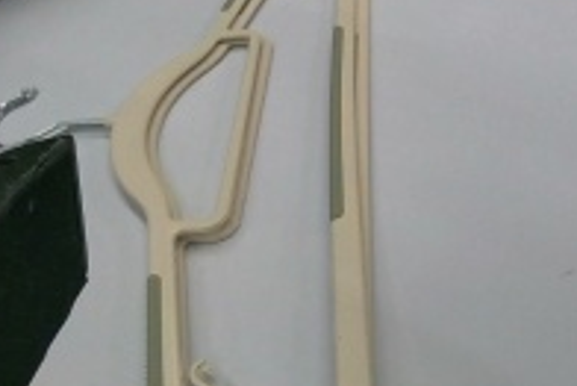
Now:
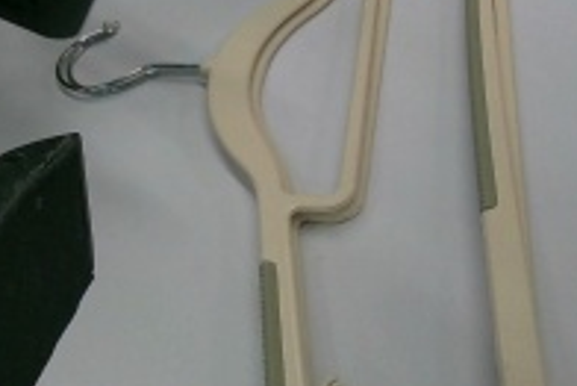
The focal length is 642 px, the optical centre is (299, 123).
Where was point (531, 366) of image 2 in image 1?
[360, 337]
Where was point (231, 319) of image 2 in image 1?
[123, 326]
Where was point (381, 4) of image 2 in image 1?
[262, 58]
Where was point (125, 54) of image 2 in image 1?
[40, 116]
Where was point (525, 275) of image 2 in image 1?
[361, 267]
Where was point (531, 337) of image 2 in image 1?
[362, 314]
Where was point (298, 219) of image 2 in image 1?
[184, 240]
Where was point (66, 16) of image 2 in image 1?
moved
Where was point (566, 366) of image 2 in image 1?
[391, 335]
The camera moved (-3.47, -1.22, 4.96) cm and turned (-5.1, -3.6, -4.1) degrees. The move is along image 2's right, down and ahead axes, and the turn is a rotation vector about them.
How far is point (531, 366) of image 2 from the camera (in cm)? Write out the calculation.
Same point in image 1: (360, 337)
Lens distortion: small
Corrected for the turn = (360, 337) rotated by (5.1, 3.6, 4.1) degrees = (386, 282)
Parallax in x = 386 - 531 = -145 px
Pixels from centre = 386 - 299 = 87 px
Depth = (focal length * move right - pixels from centre * move ahead) / parallax = (642 * (-3.47) - 87 * 4.96) / (-145) = (-2227.74 - 431.52) / (-145) = -2659.26 / (-145) = 18.3 cm
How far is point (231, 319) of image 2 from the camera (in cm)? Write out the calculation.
Same point in image 1: (123, 326)
Lens distortion: small
Corrected for the turn = (123, 326) rotated by (5.1, 3.6, 4.1) degrees = (158, 251)
Parallax in x = 158 - 231 = -73 px
Pixels from centre = 158 - 299 = -141 px
Depth = (focal length * move right - pixels from centre * move ahead) / parallax = (642 * (-3.47) - (-141) * 4.96) / (-73) = (-2227.74 - (-699.36)) / (-73) = -1528.38 / (-73) = 20.9 cm
